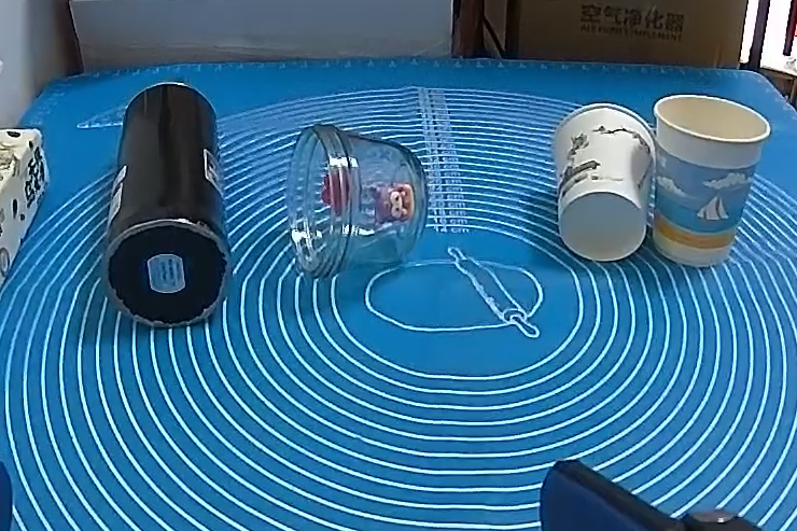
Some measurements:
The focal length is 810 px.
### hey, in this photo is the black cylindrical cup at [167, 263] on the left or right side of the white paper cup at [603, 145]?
left

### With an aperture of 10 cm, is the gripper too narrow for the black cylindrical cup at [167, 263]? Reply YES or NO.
NO

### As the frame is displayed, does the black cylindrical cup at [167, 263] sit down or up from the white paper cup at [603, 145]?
down

